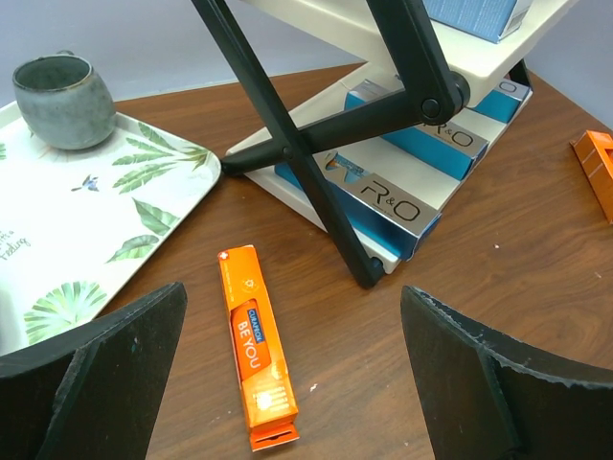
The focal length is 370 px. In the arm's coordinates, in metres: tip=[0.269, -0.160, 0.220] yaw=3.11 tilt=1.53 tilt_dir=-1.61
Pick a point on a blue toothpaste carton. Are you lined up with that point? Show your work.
Blue toothpaste carton: pixel (488, 19)
Spot straight below the gripper: (282, 409)
Gap right in the picture ~ 0.121 m
Gap up in the picture ~ 0.184 m
Picture right, in the arm's axes = (cos(yaw), sin(yaw)) = (cos(3.11), sin(3.11)) = (-1.000, 0.032)
Picture up, in the arm's axes = (-sin(yaw), cos(yaw)) = (-0.032, -1.000)
Move = gap right * picture right + gap up * picture up = 0.121 * (-1.000, 0.032) + 0.184 * (-0.032, -1.000) = (-0.127, -0.180) m
Target = tip + move = (0.269, -0.160) + (-0.127, -0.180) = (0.142, -0.340) m
Length of the move = sqrt((-0.127)**2 + (-0.180)**2) = 0.220 m
Lined up (within 0.02 m)? 0.220 >= 0.02, so no
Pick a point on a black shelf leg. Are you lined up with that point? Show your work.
Black shelf leg: pixel (292, 150)
Spot straight below the gripper: (282, 409)
Gap right in the picture ~ -0.002 m
Gap up in the picture ~ 0.190 m
Picture right, in the arm's axes = (cos(yaw), sin(yaw)) = (cos(3.11), sin(3.11)) = (-1.000, 0.032)
Picture up, in the arm's axes = (-sin(yaw), cos(yaw)) = (-0.032, -1.000)
Move = gap right * picture right + gap up * picture up = -0.002 * (-1.000, 0.032) + 0.190 * (-0.032, -1.000) = (-0.004, -0.190) m
Target = tip + move = (0.269, -0.160) + (-0.004, -0.190) = (0.265, -0.350) m
Length of the move = sqrt((-0.004)**2 + (-0.190)**2) = 0.190 m
Lined up (within 0.02 m)? 0.190 >= 0.02, so no
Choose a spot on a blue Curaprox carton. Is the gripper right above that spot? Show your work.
Blue Curaprox carton: pixel (379, 210)
Spot straight below the gripper: (282, 409)
Gap right in the picture ~ 0.087 m
Gap up in the picture ~ 0.174 m
Picture right, in the arm's axes = (cos(yaw), sin(yaw)) = (cos(3.11), sin(3.11)) = (-1.000, 0.032)
Picture up, in the arm's axes = (-sin(yaw), cos(yaw)) = (-0.032, -1.000)
Move = gap right * picture right + gap up * picture up = 0.087 * (-1.000, 0.032) + 0.174 * (-0.032, -1.000) = (-0.093, -0.171) m
Target = tip + move = (0.269, -0.160) + (-0.093, -0.171) = (0.176, -0.331) m
Length of the move = sqrt((-0.093)**2 + (-0.171)**2) = 0.195 m
Lined up (within 0.02 m)? 0.195 >= 0.02, so no
